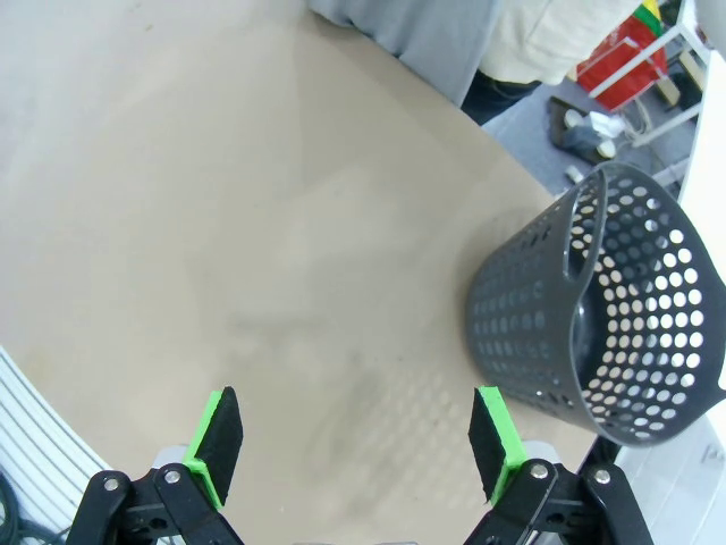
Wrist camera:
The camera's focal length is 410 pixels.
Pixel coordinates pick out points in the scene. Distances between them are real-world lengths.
> The spot at pixel (378, 523) is how far from the spot at pixel (254, 351)? Reply in plain English.
It comes to 236 mm.
> Estimate depth: the spot at pixel (254, 351). Reply in plain English.
Approximately 406 mm.
> Estimate the real-world distance between the spot at pixel (583, 375) and the spot at pixel (385, 217). Reply in plain English.
Roughly 341 mm.
> depth of the spot at pixel (378, 523)
Reply in plain English.
The spot at pixel (378, 523) sits about 408 mm away.
> Check: the spot at pixel (166, 161) nearer than 300 mm to camera? Answer yes or no.
no
> Could you work out the distance between the spot at pixel (70, 232) and the spot at pixel (166, 161)? Reply in plain English.
Close to 135 mm.
> For this image, determine the depth of the spot at pixel (583, 375). Reply in plain English.
The depth is 498 mm.
